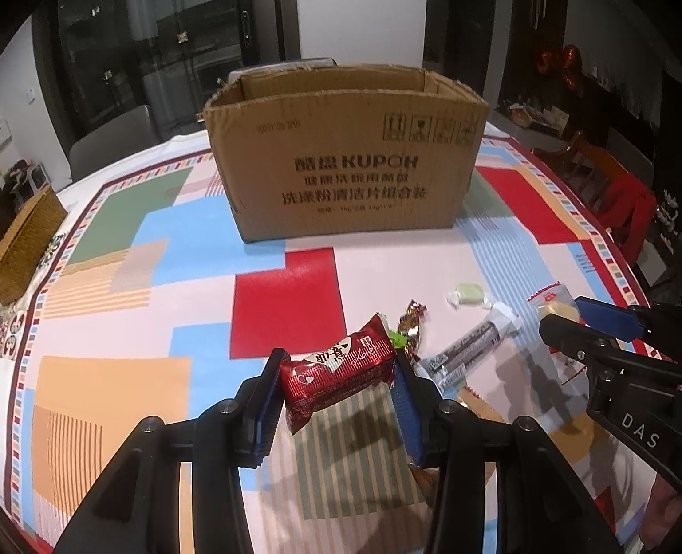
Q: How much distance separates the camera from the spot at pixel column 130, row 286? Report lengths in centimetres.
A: Roughly 24.1 centimetres.
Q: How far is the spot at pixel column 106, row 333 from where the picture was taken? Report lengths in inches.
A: Somewhere near 8.0 inches.
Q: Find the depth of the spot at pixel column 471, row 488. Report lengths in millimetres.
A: It's about 41 millimetres away.
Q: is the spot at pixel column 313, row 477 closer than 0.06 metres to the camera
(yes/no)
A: No
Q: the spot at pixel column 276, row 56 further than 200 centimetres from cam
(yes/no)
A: No
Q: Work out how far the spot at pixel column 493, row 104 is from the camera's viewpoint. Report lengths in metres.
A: The spot at pixel column 493, row 104 sits about 1.829 metres away.
